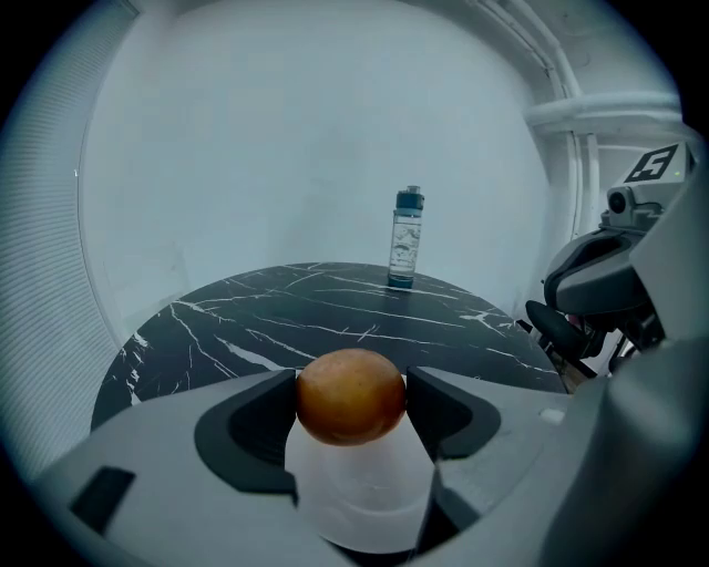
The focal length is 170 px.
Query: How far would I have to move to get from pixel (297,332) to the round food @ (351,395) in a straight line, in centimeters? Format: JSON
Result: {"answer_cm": 18.5}
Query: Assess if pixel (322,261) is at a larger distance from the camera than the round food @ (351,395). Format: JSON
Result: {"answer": true}
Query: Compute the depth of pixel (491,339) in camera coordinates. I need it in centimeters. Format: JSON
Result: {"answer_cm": 24.0}
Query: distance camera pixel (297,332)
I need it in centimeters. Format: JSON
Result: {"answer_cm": 25.0}
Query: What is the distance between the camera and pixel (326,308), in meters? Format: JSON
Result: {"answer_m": 0.328}
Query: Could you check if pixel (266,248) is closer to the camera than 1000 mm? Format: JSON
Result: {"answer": true}
